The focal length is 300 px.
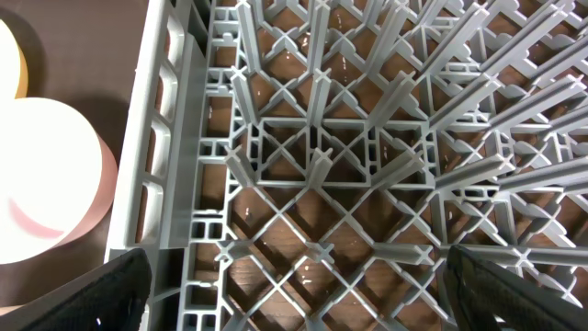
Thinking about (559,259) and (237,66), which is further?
(237,66)

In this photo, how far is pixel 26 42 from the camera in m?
0.29

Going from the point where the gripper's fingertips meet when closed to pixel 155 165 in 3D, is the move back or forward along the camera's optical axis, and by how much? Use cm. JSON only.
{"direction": "forward", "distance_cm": 9.9}

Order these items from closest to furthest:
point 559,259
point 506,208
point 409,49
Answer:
point 559,259, point 506,208, point 409,49

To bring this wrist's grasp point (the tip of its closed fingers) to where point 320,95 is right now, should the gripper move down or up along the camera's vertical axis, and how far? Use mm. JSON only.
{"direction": "up", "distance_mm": 81}

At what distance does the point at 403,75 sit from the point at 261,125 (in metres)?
0.12

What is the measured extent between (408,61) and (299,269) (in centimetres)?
21.3

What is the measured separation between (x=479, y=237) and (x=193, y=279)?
23.1 cm

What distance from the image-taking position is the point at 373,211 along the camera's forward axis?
0.25 meters

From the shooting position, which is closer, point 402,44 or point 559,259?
point 559,259

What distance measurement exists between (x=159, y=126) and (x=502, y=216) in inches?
10.65

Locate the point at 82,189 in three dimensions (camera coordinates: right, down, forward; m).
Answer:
(-0.178, 0.022, 0.253)

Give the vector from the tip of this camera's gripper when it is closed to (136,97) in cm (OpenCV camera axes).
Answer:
(-8.8, -7.3, 7.5)

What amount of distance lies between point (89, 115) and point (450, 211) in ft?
1.09

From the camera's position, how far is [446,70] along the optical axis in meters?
0.27

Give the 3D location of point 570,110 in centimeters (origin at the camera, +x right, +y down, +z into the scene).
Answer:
(24.6, -4.7, 26.0)

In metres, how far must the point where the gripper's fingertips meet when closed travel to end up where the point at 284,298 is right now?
0.16

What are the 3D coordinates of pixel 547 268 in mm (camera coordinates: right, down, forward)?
(200, 81, 231)

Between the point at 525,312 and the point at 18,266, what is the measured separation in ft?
1.07

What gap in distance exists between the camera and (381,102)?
219 millimetres

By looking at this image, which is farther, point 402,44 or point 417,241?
point 402,44

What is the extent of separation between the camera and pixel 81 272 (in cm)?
23.9

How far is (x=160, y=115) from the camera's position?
0.19 meters

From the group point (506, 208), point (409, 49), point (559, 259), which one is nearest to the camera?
point (559, 259)

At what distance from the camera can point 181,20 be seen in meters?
0.22

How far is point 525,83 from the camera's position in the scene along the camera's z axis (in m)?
0.28

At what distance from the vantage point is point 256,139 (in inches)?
9.96
